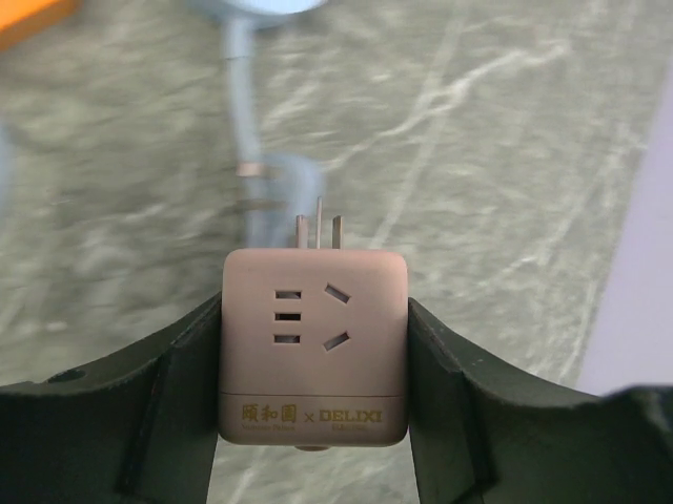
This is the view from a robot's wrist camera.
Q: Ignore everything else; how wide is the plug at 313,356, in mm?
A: 53 millimetres
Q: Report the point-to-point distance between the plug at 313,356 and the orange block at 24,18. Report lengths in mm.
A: 142 millimetres
